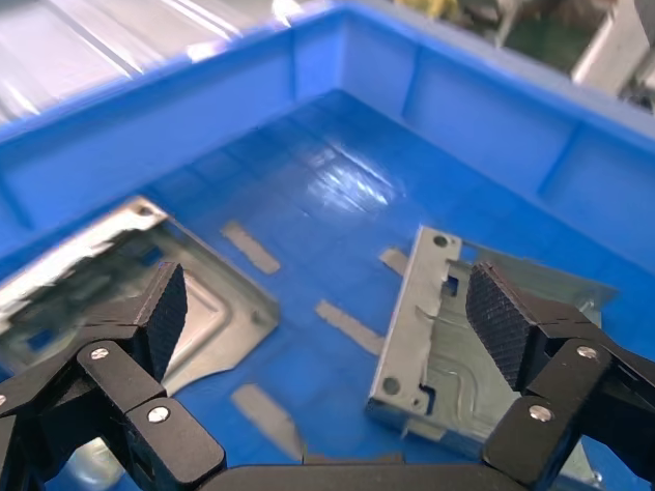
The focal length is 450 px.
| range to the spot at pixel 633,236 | 29.9 centimeters |
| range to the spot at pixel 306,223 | 30.4 centimeters |
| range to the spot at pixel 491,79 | 30.8 centimeters |
